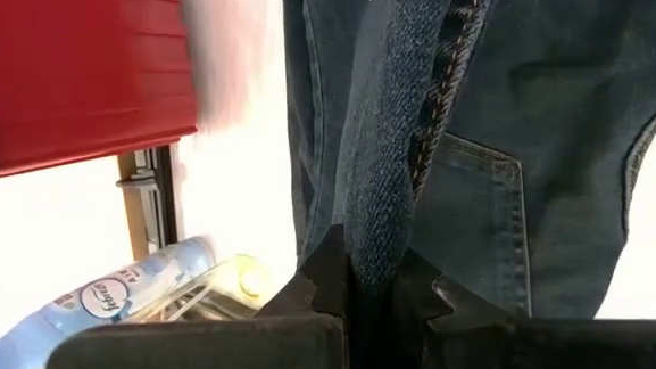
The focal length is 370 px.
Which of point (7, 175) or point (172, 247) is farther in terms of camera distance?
point (172, 247)

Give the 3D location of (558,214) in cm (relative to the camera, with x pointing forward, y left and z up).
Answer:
(23.3, -14.7, -1.9)

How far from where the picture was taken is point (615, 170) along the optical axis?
22.0 centimetres

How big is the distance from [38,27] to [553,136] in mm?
351

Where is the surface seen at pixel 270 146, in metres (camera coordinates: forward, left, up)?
(0.371, 0.058, 0.038)

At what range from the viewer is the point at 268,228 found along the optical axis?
398mm

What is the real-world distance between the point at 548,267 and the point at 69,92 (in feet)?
1.181

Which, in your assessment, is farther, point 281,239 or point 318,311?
point 281,239

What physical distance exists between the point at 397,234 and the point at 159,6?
354mm

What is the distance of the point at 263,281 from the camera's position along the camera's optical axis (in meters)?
0.417

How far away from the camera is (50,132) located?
261 millimetres

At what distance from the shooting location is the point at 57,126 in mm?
264

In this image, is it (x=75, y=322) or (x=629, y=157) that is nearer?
(x=629, y=157)

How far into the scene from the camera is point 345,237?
9.0 centimetres

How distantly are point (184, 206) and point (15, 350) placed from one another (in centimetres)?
21.3

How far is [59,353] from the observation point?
3.6 cm

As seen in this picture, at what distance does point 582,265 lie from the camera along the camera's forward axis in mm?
238

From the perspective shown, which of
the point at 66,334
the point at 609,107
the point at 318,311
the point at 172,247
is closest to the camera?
the point at 318,311

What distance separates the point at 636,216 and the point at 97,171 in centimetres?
60.2

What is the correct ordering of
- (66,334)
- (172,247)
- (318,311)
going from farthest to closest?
1. (172,247)
2. (66,334)
3. (318,311)

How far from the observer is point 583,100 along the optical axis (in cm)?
21.7

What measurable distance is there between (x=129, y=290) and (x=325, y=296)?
0.374 metres

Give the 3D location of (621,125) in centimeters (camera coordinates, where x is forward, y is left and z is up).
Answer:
(21.2, -17.0, 3.4)
